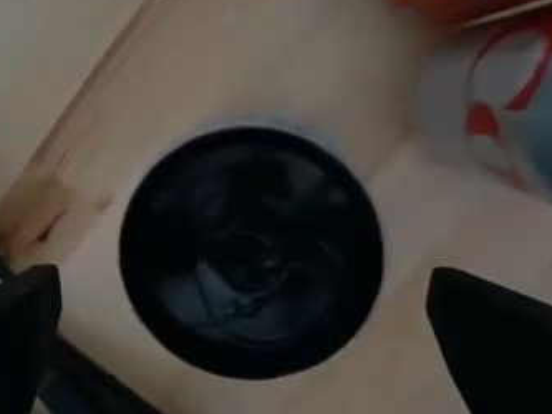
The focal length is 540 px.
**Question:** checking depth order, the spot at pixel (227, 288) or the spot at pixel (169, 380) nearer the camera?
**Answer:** spot at pixel (227, 288)

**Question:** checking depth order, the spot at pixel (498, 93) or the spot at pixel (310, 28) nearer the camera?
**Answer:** spot at pixel (498, 93)

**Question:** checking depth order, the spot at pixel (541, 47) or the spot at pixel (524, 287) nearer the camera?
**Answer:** spot at pixel (541, 47)

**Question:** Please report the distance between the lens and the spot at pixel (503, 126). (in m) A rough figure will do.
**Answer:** 0.17

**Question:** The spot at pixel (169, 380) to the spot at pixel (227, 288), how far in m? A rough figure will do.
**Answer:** 0.19

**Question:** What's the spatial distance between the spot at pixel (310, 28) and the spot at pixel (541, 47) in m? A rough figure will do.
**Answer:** 0.12

